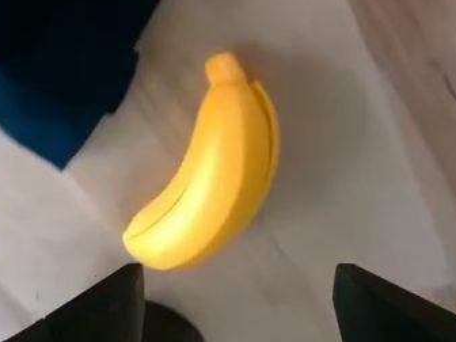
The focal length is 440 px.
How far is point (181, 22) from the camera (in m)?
0.161
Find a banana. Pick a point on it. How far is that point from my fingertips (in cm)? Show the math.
Where the fingertips would meet: at (248, 287), depth ~ 11.0 cm
Banana: at (208, 166), depth ~ 15.7 cm
Ahead = object depth - fingertip depth = 15.7 - 11.0 = 4.7 cm
Right of the fingertips ~ -1.0 cm
Down from the fingertips ~ -3.5 cm
Total distance = sqrt(ahead**2 + right**2 + down**2) = sqrt(4.7**2 + (-1.0)**2 + (-3.5)**2) = 5.9 cm
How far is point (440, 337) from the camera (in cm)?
6.9
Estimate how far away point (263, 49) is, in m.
0.162
